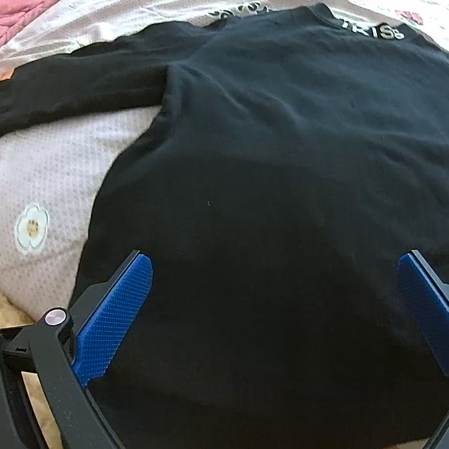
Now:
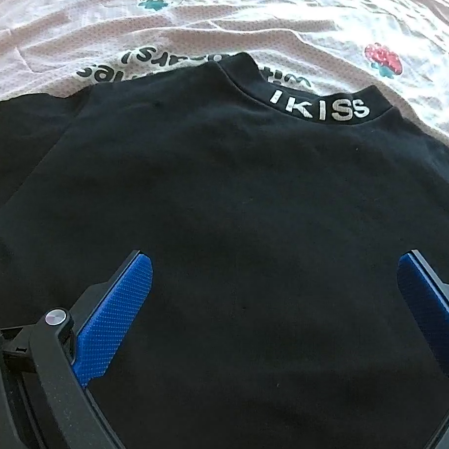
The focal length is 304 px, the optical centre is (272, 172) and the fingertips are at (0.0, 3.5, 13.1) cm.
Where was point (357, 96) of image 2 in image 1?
[395, 28]
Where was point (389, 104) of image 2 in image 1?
[416, 33]
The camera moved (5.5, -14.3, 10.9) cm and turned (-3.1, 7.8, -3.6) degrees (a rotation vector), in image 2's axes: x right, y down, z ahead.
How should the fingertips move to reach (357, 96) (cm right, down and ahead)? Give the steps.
In image 1: (395, 28)
Lens distortion: too large to triangulate
Depth by eye ≈ 26.8 cm
Right of the camera ≈ 7.9 cm
Down from the camera ≈ -7.1 cm
Offset = (right, down, depth) - fingertips = (7.9, -7.1, 26.8) - (0.0, 3.5, 13.1) = (7.9, -10.6, 13.7) cm
Would closing now pinch that exact spot? no
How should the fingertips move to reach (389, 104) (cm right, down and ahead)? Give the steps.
In image 1: (416, 33)
Lens distortion: too large to triangulate
Depth by eye ≈ 27.2 cm
Right of the camera ≈ 11.3 cm
Down from the camera ≈ -6.5 cm
Offset = (right, down, depth) - fingertips = (11.3, -6.5, 27.2) - (0.0, 3.5, 13.1) = (11.3, -10.0, 14.1) cm
Would closing now pinch that exact spot? no
